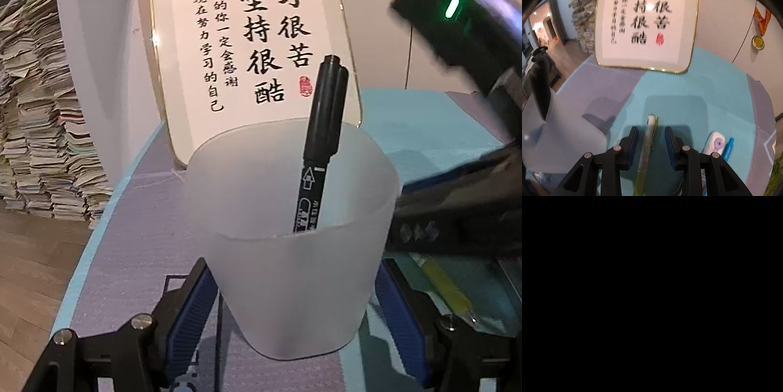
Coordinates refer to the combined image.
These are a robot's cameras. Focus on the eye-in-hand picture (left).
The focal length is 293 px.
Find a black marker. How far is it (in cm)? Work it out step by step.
Position in the image: (320, 144)
Edges: (305, 142), (337, 148)
Apparent size = √((337 - 305)² + (148 - 142)²) = 33 px
True size ≈ 1.2 cm
Depth = focal length × true size / apparent size = 293 × 1.2 / 33 = 10.7 cm
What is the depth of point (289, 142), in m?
0.120
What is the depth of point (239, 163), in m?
0.117
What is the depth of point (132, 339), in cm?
6.3
